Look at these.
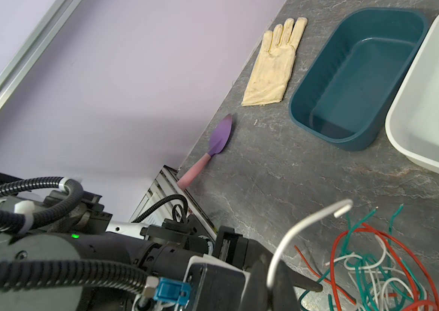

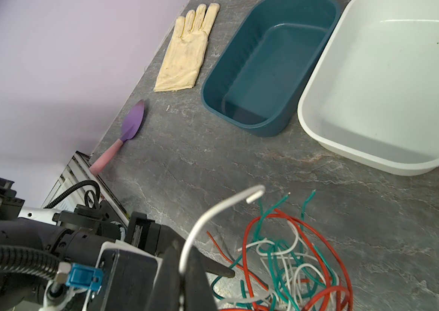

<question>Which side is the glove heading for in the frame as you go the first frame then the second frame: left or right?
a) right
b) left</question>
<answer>b</answer>
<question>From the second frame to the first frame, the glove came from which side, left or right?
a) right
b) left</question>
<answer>b</answer>
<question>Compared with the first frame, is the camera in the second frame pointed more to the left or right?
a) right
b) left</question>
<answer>a</answer>
